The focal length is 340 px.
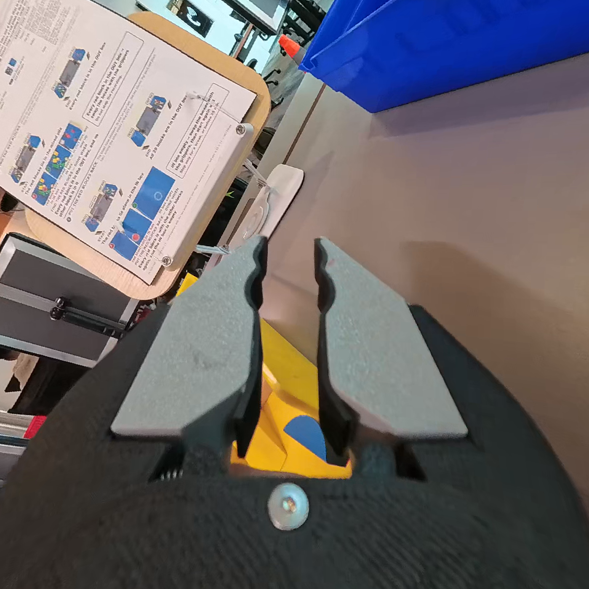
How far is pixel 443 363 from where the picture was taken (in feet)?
0.260

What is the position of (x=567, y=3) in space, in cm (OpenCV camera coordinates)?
(14.8, -15.9, 17.3)

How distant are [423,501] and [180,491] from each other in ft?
0.119

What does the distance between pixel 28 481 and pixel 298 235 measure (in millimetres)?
396

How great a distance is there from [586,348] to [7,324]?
3.284 feet

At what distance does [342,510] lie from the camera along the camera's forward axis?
0.170 ft

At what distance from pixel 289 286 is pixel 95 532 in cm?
35.3

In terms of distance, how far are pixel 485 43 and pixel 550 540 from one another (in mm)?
286

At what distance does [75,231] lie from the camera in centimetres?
45.5

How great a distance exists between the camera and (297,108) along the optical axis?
26.40 inches

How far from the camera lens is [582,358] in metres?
0.152

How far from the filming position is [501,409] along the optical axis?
7.0 cm

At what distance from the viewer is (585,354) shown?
0.151 m

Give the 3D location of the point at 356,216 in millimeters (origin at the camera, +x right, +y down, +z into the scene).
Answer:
(63, -82, 340)

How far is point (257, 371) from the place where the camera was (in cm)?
7.7

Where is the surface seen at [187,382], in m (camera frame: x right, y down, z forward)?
(-0.023, 0.018, 0.074)

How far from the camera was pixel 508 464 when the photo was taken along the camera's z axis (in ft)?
0.202
